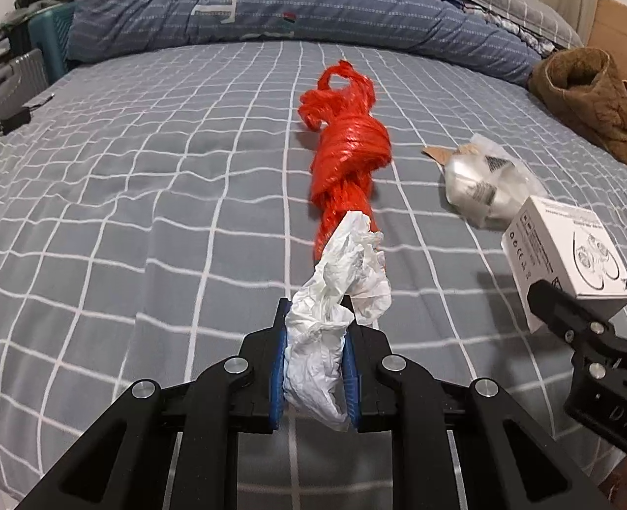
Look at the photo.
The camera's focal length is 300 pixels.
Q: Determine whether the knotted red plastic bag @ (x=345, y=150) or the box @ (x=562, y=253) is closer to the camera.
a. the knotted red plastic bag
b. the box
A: b
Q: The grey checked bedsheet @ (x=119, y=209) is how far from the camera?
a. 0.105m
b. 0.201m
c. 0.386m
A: b
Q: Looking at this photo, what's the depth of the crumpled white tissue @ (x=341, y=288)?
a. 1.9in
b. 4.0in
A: b
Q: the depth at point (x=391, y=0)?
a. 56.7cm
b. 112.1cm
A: a
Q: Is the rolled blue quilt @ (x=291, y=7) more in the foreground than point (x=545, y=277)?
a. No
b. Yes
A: a
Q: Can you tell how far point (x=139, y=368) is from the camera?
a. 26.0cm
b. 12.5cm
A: b
